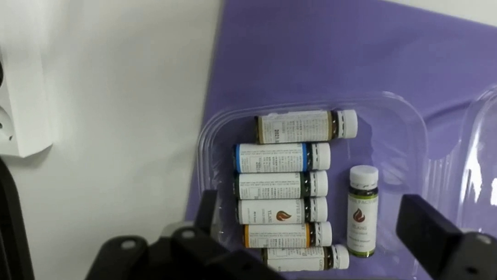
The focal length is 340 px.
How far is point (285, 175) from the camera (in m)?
0.273
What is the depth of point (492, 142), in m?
0.271
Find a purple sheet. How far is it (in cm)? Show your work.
Pixel: (305, 51)
Endpoints: (215, 50), (481, 91)
Apparent size = √((481 - 215)² + (91 - 50)²) = 269 px
Actual size ≈ 20.7 cm
Distance = focal length · actual size / apparent size = 340 · 20.7 / 269 = 26.2 cm
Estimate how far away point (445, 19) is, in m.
0.241
